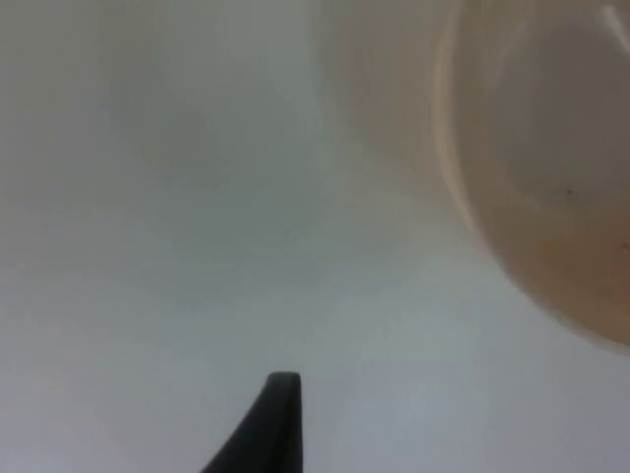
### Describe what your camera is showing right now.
A blurry close-up shows part of a round, pale beige bowl-like object at the upper right on a plain pale surface, with a dark pointed shape at the bottom edge.

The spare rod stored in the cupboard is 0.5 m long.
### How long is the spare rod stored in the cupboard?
0.5 m

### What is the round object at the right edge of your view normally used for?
Holding food or liquid

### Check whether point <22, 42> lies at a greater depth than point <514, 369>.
No.

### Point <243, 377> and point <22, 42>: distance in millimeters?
139mm.

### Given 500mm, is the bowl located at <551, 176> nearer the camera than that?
Yes.

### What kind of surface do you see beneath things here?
It is a plain, smooth-looking, pale grey-white surface.

